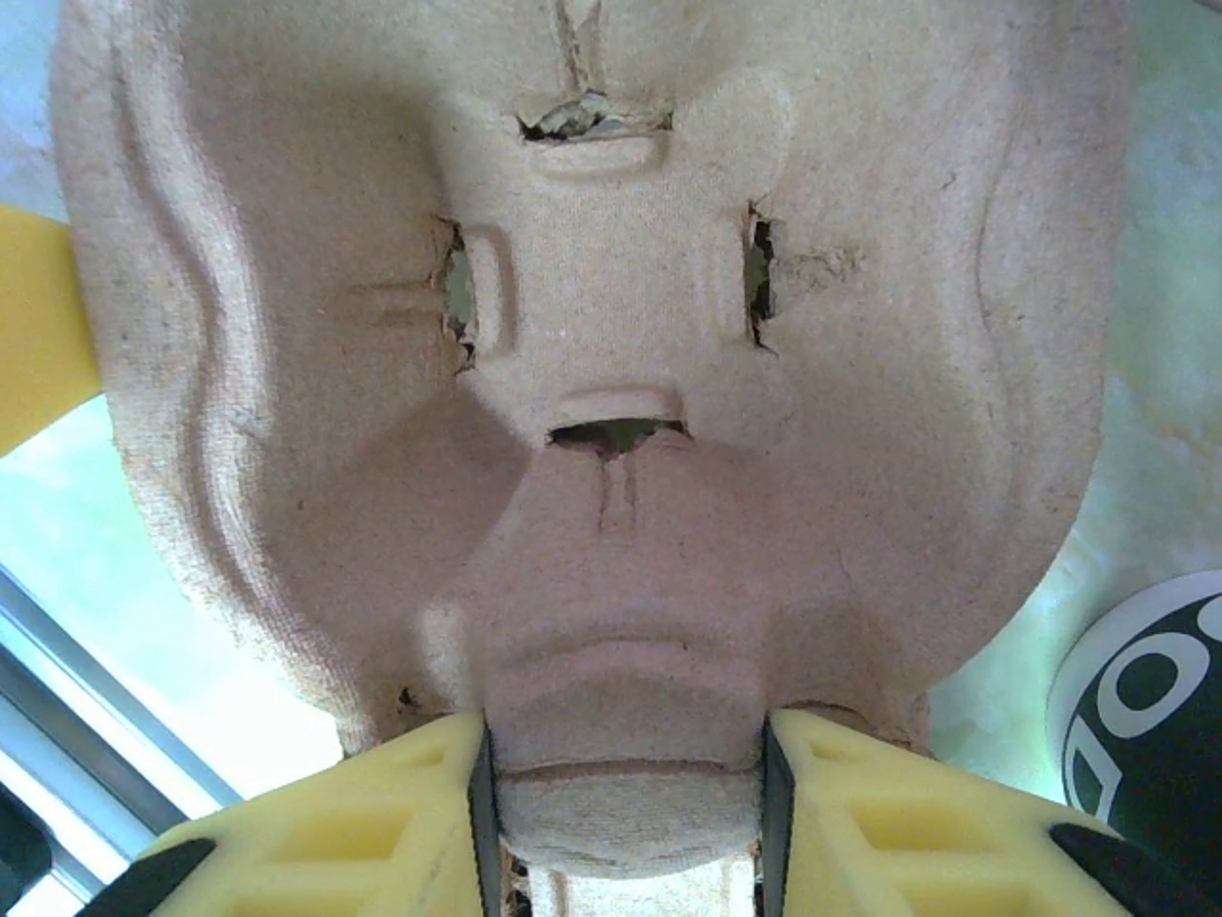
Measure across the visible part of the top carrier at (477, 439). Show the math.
True size ≈ 10.2 cm
Opposite edges: (117, 439), (1096, 439)
Size in pixels = 1096 − 117 = 979 px
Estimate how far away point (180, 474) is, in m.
0.08
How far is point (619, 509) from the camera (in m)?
0.10
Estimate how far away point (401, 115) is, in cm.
10.1
